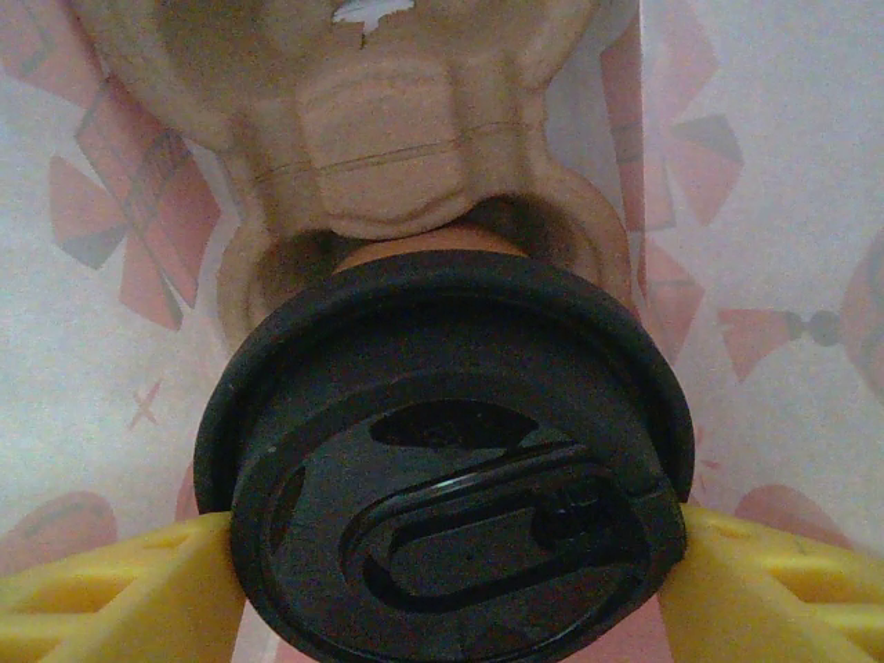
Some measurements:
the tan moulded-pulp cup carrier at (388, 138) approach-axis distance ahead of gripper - 4 centimetres.
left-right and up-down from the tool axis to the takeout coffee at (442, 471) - Left by 0 centimetres; up by 2 centimetres.
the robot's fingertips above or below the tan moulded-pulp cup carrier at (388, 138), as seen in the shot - Below.
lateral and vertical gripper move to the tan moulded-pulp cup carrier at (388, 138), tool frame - Move 1 centimetre to the left and 6 centimetres up.
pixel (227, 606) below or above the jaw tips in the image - Below.
